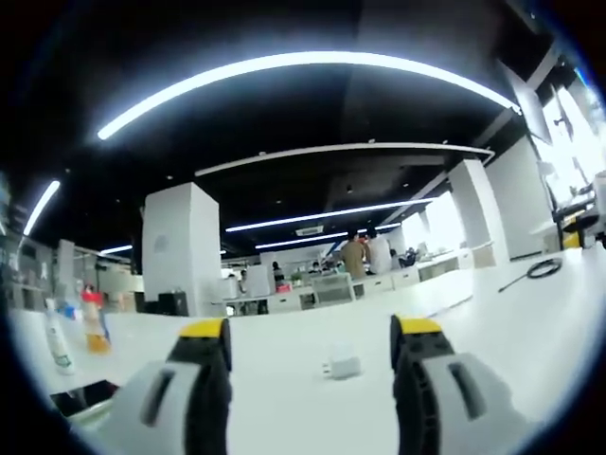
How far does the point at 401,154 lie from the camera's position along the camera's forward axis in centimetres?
343.1

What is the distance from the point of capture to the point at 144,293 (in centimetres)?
226.3

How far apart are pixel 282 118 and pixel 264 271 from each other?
203.1 centimetres

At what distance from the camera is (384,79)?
188.9 centimetres

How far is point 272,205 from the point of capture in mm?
4411

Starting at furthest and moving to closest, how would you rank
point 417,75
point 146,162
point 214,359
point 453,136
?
point 453,136
point 146,162
point 417,75
point 214,359

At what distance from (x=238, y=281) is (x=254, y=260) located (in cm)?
223.5

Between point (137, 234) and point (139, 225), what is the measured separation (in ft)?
0.590

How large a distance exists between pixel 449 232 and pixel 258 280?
18.440 ft

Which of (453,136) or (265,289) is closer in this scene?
(265,289)

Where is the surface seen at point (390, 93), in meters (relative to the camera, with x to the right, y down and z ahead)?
(1.133, -1.813, 2.108)

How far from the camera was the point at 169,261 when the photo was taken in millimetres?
2417

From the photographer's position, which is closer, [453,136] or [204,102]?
[204,102]

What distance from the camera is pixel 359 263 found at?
3445mm

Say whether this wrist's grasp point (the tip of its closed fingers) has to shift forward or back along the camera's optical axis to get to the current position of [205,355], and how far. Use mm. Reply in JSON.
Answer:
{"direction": "back", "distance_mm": 60}

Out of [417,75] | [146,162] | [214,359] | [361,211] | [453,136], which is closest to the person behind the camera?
[214,359]

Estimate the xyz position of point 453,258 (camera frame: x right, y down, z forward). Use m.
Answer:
(2.364, 0.514, 2.587)

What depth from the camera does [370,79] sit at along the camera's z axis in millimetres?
1901

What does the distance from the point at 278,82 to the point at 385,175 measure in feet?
10.122

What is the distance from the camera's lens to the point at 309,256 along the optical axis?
15.267 feet

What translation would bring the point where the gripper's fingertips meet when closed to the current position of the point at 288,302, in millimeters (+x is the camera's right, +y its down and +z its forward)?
(-230, 878, 2188)

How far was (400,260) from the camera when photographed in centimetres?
329.1

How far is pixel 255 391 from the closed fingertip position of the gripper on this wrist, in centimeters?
26.6

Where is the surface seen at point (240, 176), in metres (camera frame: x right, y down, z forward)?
(-1.176, -0.868, 3.282)

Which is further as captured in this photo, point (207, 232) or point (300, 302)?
point (207, 232)

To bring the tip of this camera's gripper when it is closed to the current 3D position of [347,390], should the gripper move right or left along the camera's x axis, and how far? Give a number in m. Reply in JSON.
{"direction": "right", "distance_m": 0.062}

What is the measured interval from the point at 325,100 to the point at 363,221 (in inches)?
150.26
